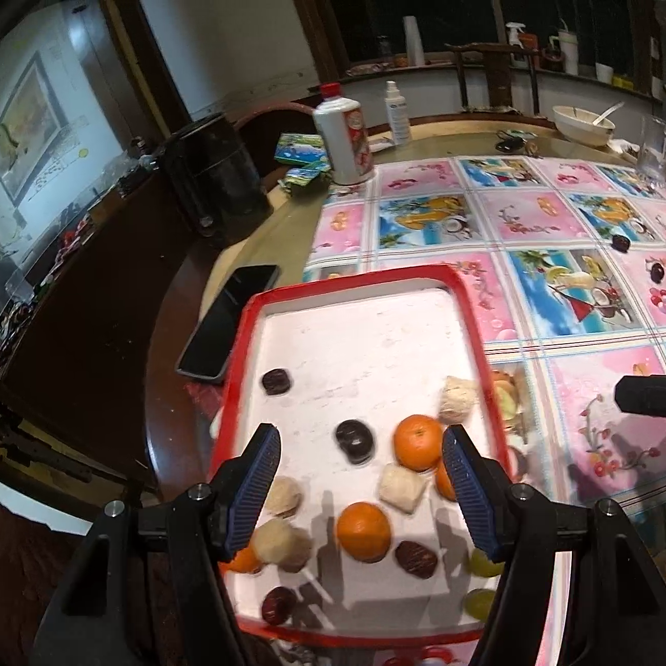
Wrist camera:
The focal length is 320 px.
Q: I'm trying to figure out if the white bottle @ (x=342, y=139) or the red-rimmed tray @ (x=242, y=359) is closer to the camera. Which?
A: The red-rimmed tray.
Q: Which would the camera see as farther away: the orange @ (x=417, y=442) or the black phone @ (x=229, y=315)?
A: The black phone.
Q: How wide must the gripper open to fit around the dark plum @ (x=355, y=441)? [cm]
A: Roughly 2.5 centimeters.
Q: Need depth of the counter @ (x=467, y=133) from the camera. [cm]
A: Roughly 58.3 centimeters.
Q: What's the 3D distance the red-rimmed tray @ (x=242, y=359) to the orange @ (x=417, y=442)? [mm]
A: Roughly 173 millimeters.
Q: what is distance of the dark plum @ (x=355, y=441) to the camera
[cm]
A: Roughly 20.5 centimeters.
